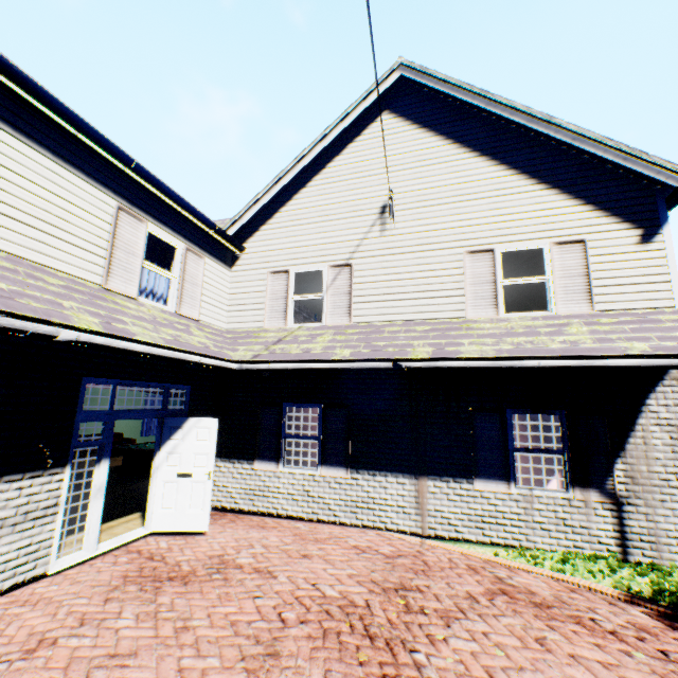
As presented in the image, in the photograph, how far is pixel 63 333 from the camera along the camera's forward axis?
4.03 meters

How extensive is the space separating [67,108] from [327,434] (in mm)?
7427

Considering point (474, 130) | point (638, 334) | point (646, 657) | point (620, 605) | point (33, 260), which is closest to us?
point (646, 657)

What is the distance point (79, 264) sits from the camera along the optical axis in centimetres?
565

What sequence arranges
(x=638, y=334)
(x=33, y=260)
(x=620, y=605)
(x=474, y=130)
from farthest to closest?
(x=474, y=130), (x=638, y=334), (x=33, y=260), (x=620, y=605)

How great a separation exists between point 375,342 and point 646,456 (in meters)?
5.29

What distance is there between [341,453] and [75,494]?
7.49 m

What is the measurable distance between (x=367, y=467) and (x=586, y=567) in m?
4.05

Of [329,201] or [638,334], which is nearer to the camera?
[638,334]

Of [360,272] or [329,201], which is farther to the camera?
[329,201]

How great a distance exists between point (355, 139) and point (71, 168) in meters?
6.62

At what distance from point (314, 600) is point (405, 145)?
968 cm

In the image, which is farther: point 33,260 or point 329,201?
point 329,201

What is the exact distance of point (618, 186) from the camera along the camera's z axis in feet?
23.2

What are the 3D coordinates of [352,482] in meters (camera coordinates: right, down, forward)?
(0.30, 3.20, 7.55)

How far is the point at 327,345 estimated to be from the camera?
7453mm

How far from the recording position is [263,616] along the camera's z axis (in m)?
4.18

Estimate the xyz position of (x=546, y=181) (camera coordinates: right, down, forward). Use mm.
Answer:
(4594, -3490, 7520)

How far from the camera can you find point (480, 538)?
21.7 feet

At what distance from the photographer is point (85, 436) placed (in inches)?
574

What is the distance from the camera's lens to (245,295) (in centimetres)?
936

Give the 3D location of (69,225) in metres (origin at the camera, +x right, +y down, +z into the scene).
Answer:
(-4.38, -1.85, 5.51)

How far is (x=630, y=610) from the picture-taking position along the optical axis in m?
4.29
